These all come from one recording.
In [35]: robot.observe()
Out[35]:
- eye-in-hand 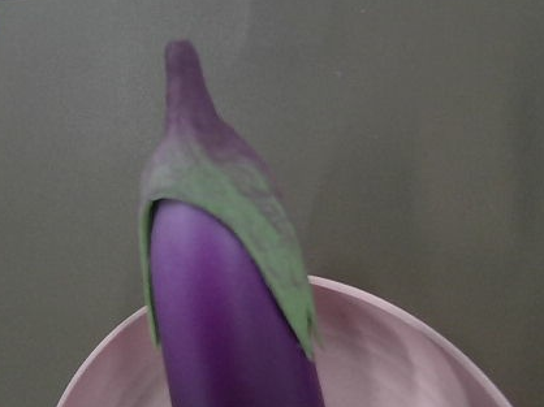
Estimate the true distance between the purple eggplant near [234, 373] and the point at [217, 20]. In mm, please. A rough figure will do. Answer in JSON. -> {"estimate_mm": 202}
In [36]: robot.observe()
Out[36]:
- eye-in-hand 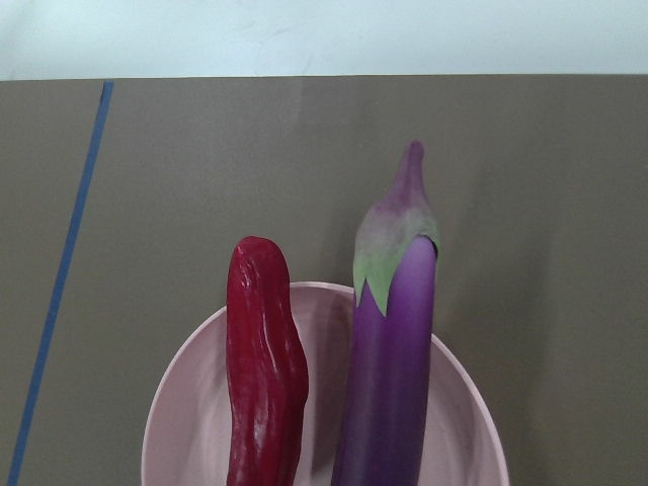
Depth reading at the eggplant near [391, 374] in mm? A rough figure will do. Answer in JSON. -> {"estimate_mm": 202}
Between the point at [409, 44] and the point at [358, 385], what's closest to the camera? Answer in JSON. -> {"estimate": "point at [358, 385]"}
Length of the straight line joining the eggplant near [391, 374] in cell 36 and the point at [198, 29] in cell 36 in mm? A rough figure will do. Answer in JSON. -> {"estimate_mm": 419}
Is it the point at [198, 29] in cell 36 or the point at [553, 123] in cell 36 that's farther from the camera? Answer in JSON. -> {"estimate": "point at [198, 29] in cell 36"}
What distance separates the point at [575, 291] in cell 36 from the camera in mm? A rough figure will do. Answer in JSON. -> {"estimate_mm": 233}
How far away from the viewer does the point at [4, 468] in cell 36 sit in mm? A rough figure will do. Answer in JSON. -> {"estimate_mm": 350}
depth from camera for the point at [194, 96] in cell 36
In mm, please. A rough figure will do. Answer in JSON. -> {"estimate_mm": 341}
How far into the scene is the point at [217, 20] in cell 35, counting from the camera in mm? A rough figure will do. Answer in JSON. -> {"estimate_mm": 287}
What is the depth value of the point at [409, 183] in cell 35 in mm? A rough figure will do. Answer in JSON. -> {"estimate_mm": 238}
